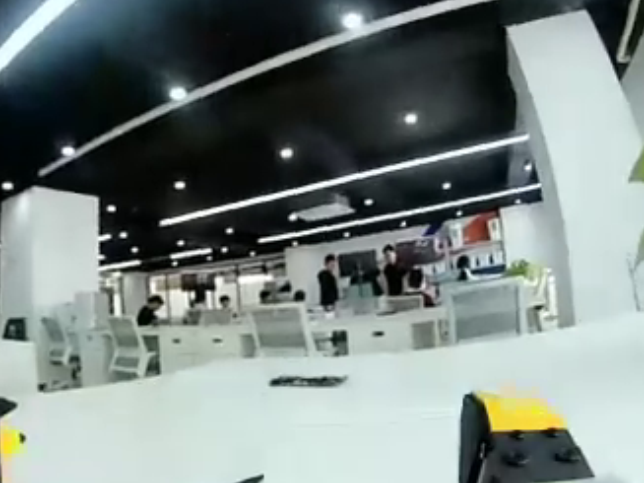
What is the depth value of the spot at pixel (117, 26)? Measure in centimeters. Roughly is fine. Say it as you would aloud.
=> Two hundred thirty-four centimetres.
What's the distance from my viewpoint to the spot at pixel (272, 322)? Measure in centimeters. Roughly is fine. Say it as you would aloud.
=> Two hundred sixty-seven centimetres.
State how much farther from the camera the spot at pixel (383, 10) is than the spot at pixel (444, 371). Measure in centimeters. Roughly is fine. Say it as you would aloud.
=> One hundred eighty-seven centimetres.
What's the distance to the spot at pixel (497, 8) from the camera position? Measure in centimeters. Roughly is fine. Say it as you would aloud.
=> Two hundred sixty-four centimetres.
